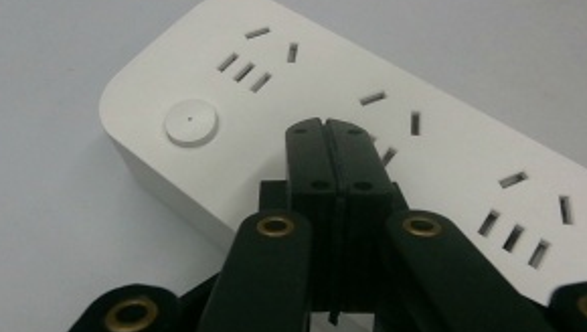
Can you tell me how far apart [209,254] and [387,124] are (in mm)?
66

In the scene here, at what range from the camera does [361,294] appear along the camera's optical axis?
0.281ft

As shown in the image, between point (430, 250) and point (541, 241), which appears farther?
point (541, 241)

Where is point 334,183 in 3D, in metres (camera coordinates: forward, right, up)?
(0.083, 0.008, -0.003)

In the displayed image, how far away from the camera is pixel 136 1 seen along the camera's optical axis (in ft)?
0.631

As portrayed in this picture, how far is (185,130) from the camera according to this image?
0.389 ft

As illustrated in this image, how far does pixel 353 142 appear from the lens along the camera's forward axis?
96 millimetres

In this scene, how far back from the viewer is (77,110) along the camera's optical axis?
0.164 metres

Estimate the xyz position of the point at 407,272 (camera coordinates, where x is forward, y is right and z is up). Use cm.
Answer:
(6.6, 1.7, -1.6)

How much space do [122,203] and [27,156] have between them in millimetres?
42

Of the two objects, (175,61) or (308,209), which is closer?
(308,209)

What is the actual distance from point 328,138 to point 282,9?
61 mm

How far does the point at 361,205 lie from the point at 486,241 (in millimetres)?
43

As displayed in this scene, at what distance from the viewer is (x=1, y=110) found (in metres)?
0.166

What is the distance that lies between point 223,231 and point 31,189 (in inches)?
3.10

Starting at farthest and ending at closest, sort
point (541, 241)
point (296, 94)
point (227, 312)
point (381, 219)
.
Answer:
1. point (296, 94)
2. point (541, 241)
3. point (381, 219)
4. point (227, 312)

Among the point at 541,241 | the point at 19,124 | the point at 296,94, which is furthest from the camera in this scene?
the point at 19,124

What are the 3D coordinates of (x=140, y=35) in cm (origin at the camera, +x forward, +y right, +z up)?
(18.2, -6.3, 5.4)

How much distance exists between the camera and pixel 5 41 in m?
0.184

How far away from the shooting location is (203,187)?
11.3 cm

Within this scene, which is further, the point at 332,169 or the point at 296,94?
the point at 296,94

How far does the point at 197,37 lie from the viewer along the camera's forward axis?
0.452 feet
